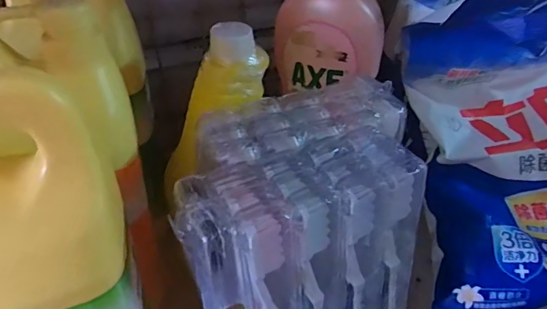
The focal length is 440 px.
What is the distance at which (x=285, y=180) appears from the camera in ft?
0.761

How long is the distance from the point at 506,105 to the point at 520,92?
0.073ft

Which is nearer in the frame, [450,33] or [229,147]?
[229,147]

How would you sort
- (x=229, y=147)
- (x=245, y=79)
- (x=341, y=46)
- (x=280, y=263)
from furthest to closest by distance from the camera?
(x=341, y=46), (x=245, y=79), (x=229, y=147), (x=280, y=263)

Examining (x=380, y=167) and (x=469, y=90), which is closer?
(x=380, y=167)

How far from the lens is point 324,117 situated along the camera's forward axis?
280 millimetres

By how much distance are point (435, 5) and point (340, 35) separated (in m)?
0.098

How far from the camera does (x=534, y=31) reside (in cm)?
37.5

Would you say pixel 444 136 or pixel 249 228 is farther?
pixel 444 136

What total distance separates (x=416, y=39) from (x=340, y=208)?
0.737 feet

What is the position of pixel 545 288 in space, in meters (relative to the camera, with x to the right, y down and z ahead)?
(0.223, 0.109, 0.355)

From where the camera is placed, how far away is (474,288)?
0.362 m

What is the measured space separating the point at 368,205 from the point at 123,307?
133 millimetres

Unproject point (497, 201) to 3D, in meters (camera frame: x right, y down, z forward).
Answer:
(0.205, 0.043, 0.396)

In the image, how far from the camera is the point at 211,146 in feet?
0.837

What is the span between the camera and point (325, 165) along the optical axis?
241 millimetres

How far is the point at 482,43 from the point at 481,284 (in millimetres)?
205

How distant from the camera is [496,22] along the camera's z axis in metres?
0.371

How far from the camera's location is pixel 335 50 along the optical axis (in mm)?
350

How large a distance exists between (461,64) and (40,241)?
0.349 metres

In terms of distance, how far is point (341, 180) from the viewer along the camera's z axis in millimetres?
229

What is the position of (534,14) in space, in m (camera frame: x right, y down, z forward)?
(0.230, -0.123, 0.373)

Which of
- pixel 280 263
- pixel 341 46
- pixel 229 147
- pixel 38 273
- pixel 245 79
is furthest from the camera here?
pixel 341 46
